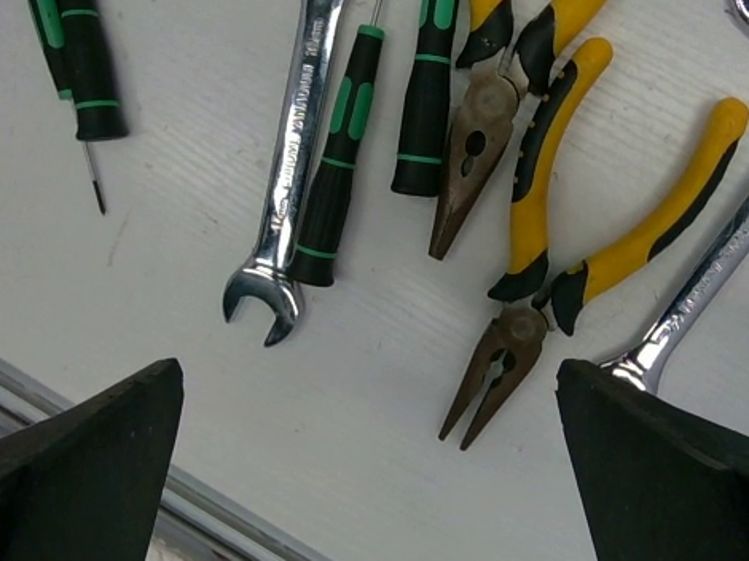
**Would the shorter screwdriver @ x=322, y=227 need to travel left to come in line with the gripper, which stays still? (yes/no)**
No.

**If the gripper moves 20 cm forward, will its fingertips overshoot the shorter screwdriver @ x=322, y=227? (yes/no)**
Yes.

